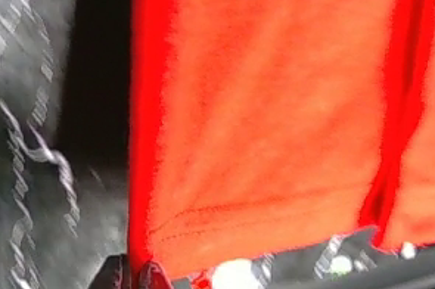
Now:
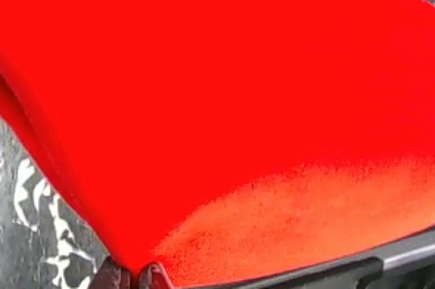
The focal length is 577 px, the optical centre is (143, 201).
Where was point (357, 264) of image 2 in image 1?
out of view
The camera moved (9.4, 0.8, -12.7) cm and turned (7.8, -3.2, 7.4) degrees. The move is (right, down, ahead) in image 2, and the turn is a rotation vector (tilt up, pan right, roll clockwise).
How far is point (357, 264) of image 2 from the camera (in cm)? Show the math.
Same point in image 1: out of view, so can't triangulate
Depth ≈ 47.4 cm
